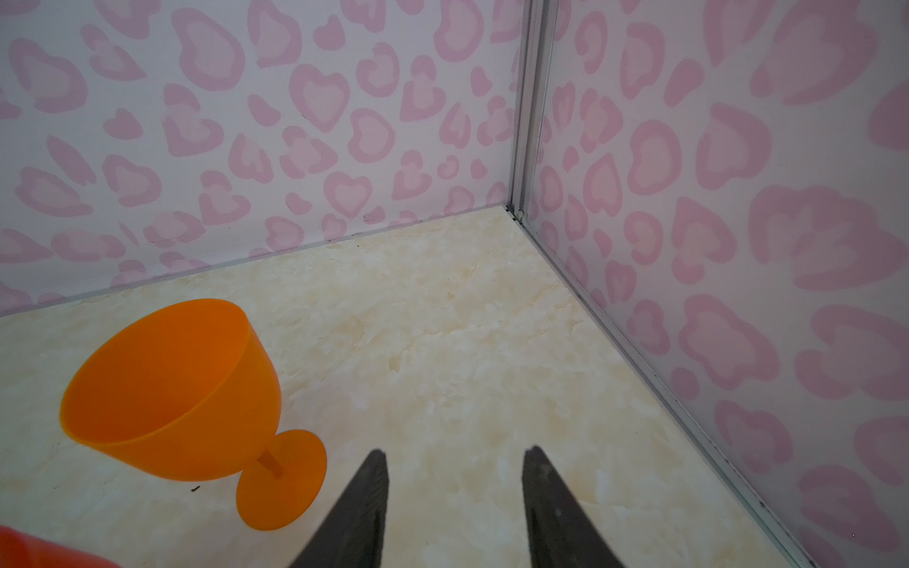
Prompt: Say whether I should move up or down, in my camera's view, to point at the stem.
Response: Down.

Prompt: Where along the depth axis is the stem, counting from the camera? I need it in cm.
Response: 27.2 cm.

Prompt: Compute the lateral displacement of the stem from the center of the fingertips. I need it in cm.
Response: Left: 14.5 cm.

